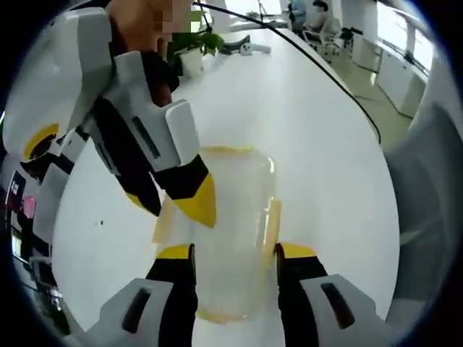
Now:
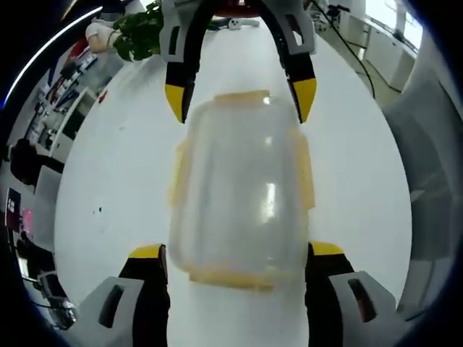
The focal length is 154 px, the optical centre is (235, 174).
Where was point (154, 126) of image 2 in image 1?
hidden
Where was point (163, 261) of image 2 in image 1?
on the gripper
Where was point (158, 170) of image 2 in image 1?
hidden
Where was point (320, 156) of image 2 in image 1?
[303, 208]
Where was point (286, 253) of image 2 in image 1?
[254, 294]
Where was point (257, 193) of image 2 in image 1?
[235, 238]
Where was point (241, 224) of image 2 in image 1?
[217, 263]
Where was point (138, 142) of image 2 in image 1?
hidden
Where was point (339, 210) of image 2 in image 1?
hidden
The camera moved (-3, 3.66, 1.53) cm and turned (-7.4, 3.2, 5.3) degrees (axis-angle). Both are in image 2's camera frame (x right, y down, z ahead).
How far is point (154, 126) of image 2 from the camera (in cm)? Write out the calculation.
Same point in image 1: hidden, so can't triangulate
Depth by eye ≈ 27.1 cm
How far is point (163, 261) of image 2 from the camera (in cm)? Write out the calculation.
Same point in image 1: it moves with the camera, so can't triangulate
Depth by eye ≈ 8.3 cm
